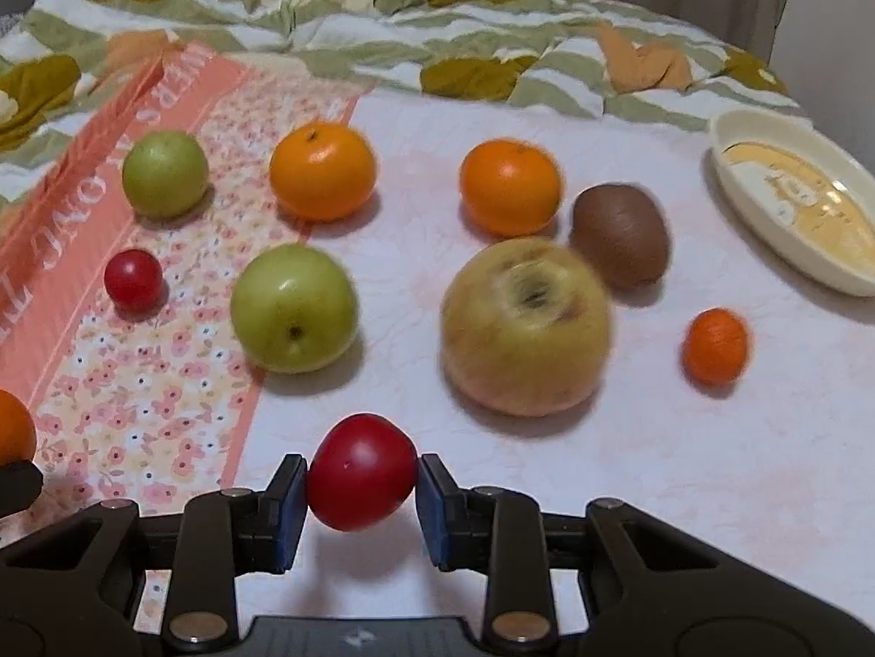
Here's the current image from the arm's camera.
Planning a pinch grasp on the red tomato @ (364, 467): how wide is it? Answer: 2.6 cm
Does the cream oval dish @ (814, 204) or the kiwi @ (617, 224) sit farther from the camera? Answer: The cream oval dish is farther.
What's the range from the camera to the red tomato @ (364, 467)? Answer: Around 13.4 cm.
